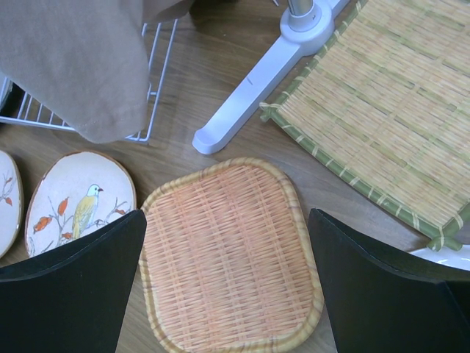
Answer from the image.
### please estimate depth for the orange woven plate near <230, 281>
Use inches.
12.3 in

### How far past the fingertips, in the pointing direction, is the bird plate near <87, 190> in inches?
6.6 in

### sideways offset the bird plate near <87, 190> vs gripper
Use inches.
Left 8.1 in

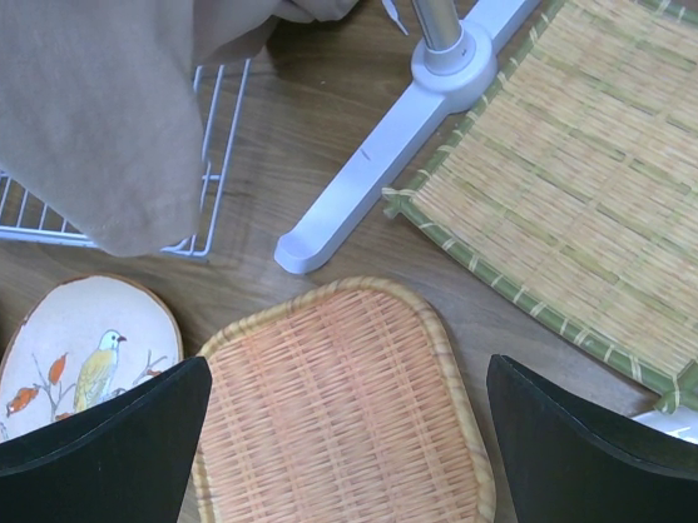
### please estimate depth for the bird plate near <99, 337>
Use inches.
16.2 in

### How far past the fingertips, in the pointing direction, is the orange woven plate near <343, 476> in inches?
1.6 in

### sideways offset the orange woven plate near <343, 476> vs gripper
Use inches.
Left 0.3 in

